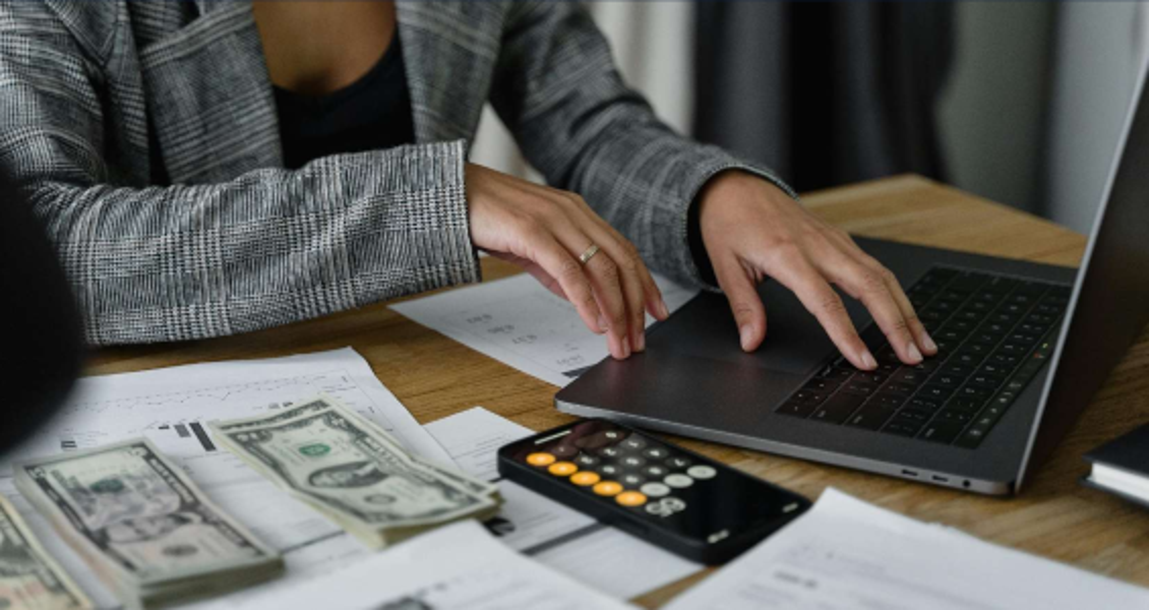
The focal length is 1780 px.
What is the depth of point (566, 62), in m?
1.356
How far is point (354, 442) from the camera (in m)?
0.888
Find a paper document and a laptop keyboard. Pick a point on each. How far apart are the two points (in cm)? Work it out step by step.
Paper document: at (525, 324), depth ≈ 110.2 cm
Laptop keyboard: at (960, 369), depth ≈ 97.2 cm
Difference in the image plane ≈ 24.2 cm
Depth difference = 110.2 - 97.2 = 13.0 cm
Straight-line distance = √(difference in the image plane² + depth difference²) = √(24.2² + 13.0²) = 27.5 cm
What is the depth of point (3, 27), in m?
1.064
